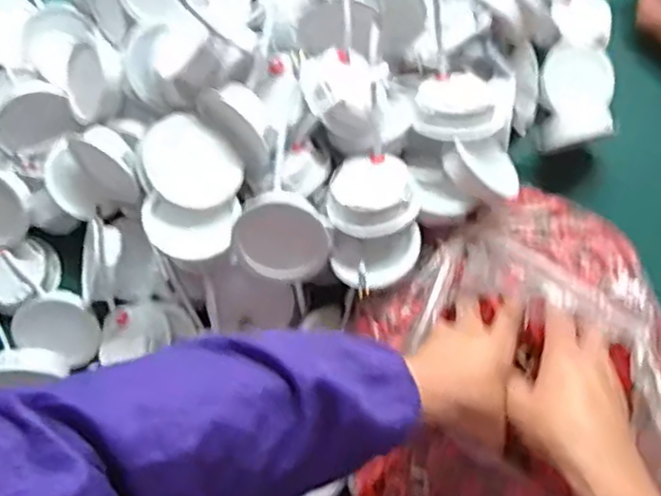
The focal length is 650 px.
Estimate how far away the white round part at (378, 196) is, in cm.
49.4
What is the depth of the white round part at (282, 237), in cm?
50.0
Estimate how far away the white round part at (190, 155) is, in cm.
49.8
